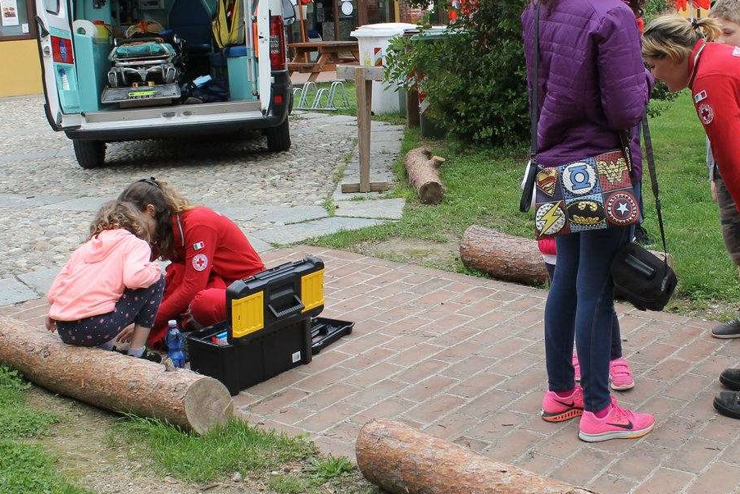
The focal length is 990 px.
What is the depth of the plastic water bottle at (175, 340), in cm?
448.4
